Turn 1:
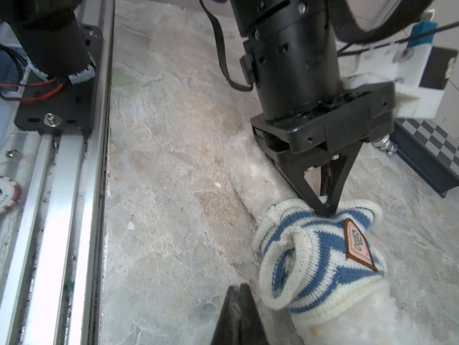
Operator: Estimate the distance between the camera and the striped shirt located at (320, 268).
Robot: 5.0in.
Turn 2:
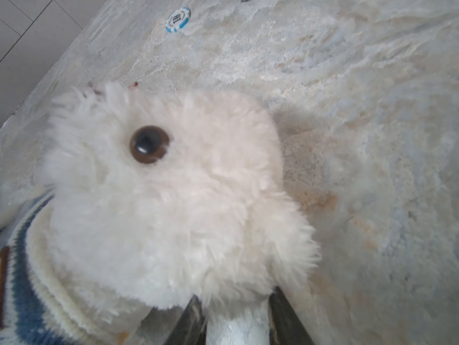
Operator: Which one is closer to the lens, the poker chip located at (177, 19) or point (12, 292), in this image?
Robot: Point (12, 292).
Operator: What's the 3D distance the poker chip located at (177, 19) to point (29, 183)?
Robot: 12.2in.
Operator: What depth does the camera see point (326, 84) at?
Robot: 6.5in.
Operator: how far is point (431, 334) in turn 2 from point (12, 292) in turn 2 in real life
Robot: 8.1in.
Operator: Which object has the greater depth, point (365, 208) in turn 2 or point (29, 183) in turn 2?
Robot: Point (29, 183) in turn 2.
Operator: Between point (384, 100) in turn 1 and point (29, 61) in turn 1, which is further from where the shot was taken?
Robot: Point (29, 61) in turn 1.
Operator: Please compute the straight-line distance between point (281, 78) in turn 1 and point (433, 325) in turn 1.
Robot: 13.9in.
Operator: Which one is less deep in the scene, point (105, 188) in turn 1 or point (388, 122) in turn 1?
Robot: Point (388, 122) in turn 1.
